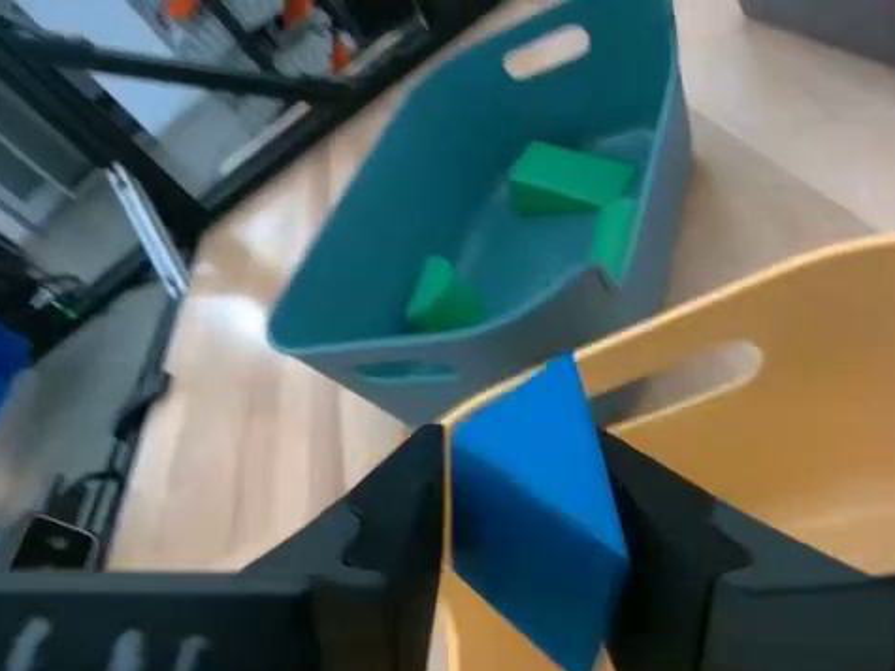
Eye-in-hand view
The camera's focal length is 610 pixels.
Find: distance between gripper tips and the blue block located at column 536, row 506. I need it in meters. 0.030 m
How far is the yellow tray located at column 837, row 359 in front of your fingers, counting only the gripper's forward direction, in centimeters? 3.2 cm
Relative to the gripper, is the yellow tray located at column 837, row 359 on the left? No
